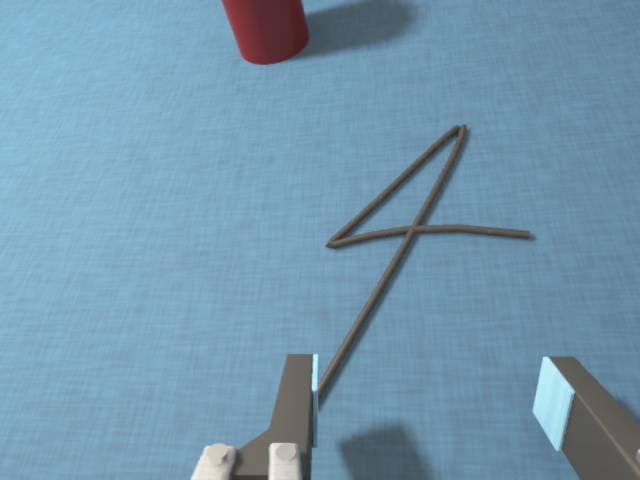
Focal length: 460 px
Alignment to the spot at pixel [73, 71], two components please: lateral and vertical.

210 mm to the left and 92 mm up should do it.

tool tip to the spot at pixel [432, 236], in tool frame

The spot at pixel [432, 236] is 13 mm to the right, 26 mm up and 64 mm forward.

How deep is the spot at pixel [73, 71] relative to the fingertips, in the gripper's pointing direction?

Close to 221 mm.

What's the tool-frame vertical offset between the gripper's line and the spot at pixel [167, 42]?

111 mm up in the wrist view.

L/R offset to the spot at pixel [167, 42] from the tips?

144 mm to the left, approximately.

